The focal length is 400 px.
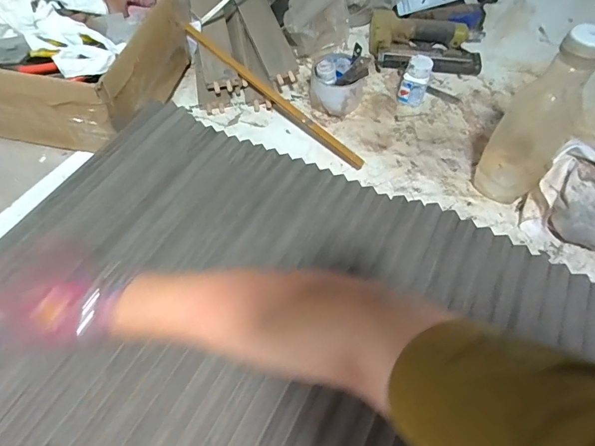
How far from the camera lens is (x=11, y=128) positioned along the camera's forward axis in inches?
22.49

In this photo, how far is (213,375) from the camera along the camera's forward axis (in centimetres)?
34.9

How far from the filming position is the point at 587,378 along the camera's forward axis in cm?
18.1

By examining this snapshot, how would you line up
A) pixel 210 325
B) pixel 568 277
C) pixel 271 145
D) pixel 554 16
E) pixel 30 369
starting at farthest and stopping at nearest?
pixel 554 16 → pixel 271 145 → pixel 568 277 → pixel 30 369 → pixel 210 325

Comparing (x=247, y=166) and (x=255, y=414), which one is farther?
(x=247, y=166)

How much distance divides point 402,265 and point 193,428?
0.25m

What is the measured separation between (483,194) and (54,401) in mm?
553

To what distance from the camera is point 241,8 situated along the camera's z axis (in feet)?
2.31

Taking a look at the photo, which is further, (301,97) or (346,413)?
(301,97)

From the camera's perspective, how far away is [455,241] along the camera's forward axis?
446 mm

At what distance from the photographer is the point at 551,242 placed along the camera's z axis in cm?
52.4

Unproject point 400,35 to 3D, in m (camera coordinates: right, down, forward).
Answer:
(0.194, -0.353, 0.753)

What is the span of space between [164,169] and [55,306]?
22.6 centimetres

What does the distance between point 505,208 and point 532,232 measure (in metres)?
0.05

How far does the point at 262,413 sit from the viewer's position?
0.34 metres

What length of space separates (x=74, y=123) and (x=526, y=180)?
0.61 m

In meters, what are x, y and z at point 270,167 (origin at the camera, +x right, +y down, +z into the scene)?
(-0.034, -0.069, 0.498)

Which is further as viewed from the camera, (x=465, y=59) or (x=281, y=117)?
(x=465, y=59)

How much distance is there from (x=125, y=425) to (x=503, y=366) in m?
0.30

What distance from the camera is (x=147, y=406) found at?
0.34 metres

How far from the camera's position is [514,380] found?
192 millimetres

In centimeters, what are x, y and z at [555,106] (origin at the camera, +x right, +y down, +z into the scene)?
(30.5, -13.8, 47.2)

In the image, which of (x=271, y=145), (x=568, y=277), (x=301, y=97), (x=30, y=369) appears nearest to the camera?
(x=30, y=369)
